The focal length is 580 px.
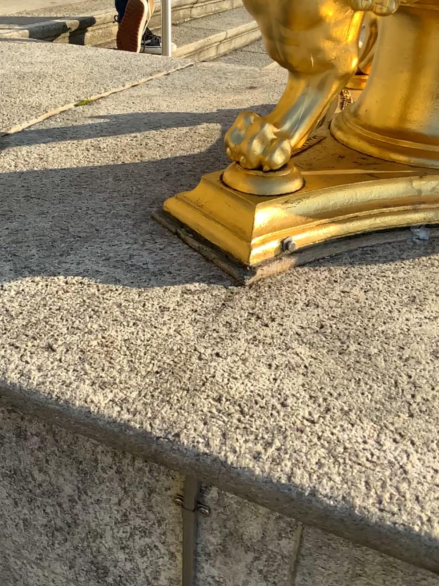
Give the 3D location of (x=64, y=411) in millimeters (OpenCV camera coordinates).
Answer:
(-140, 108, 518)

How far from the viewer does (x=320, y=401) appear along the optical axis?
535mm

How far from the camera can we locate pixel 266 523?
688 millimetres

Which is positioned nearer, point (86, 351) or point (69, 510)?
point (86, 351)

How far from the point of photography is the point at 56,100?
1273 millimetres

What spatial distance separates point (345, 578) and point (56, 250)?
0.53m

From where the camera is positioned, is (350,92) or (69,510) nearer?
(69,510)

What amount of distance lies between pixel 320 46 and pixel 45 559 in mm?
895

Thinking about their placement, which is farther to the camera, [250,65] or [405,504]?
[250,65]

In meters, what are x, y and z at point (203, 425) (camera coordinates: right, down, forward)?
(-0.01, 0.12, 0.51)

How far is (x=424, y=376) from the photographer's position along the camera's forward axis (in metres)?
0.57

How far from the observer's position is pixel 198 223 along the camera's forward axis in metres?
0.76

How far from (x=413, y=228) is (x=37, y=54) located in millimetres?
1357

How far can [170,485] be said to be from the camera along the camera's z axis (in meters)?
0.71

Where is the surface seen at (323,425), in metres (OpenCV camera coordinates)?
(0.09, 0.12, 0.51)

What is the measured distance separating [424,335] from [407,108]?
40cm

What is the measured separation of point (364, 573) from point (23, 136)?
0.92 meters

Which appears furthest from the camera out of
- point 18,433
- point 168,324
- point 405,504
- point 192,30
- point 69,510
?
point 192,30

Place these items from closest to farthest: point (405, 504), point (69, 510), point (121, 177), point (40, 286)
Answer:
point (405, 504)
point (40, 286)
point (69, 510)
point (121, 177)

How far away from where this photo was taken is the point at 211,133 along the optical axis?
1.13 m

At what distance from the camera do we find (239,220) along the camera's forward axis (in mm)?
728

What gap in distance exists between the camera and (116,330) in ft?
2.01

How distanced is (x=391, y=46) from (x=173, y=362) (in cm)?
59
